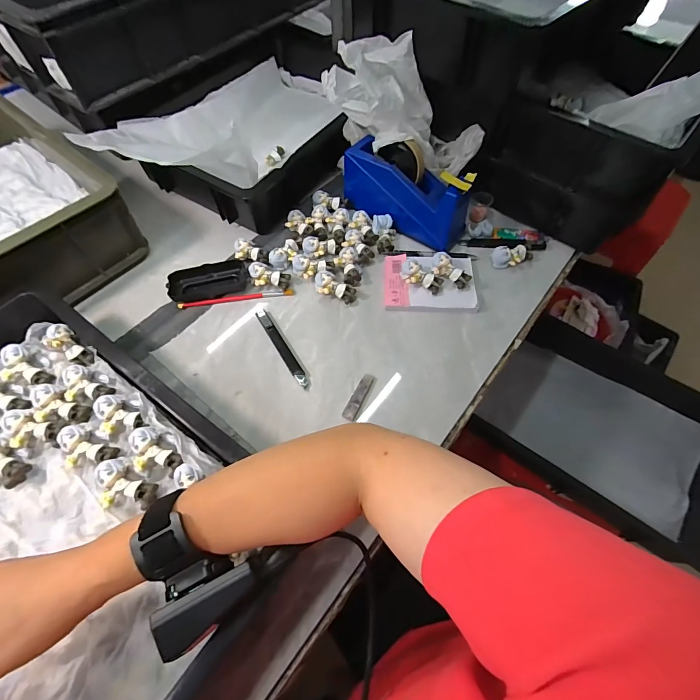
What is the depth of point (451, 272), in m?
0.492
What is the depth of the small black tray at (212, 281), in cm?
51.3
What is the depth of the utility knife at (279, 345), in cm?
46.3
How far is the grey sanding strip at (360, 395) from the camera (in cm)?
43.1
